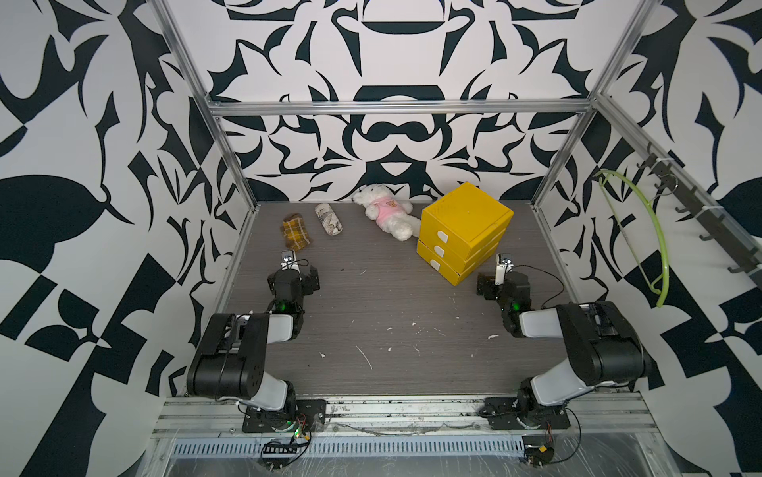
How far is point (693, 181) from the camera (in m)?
0.65
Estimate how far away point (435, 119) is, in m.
1.00
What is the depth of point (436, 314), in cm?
93.0
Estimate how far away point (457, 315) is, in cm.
93.1
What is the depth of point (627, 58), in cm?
82.3
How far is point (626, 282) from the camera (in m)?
0.82
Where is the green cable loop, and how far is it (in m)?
(663, 291), 0.676 m
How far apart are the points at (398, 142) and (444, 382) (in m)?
0.77
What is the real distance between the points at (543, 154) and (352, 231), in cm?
76.0
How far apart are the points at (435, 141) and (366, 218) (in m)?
0.36
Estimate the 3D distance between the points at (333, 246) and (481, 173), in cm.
63.9
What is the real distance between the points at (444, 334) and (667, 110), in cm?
79.1
